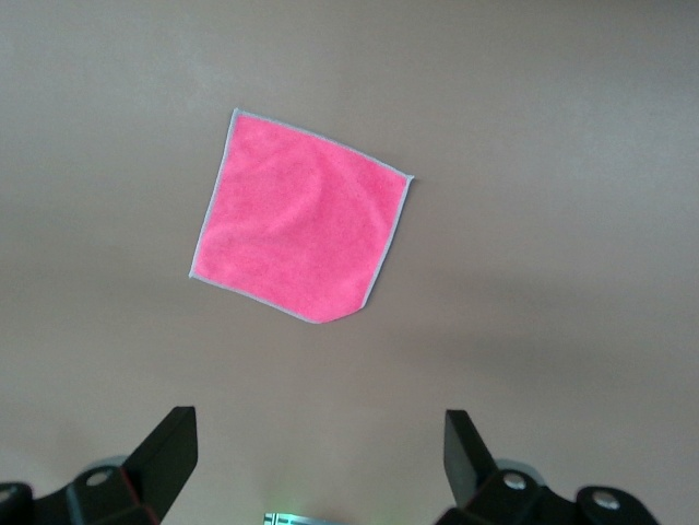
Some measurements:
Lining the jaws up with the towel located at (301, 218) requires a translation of 0.051 meters left and 0.074 meters up.
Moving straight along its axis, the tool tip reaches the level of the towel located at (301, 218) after 0.402 meters.
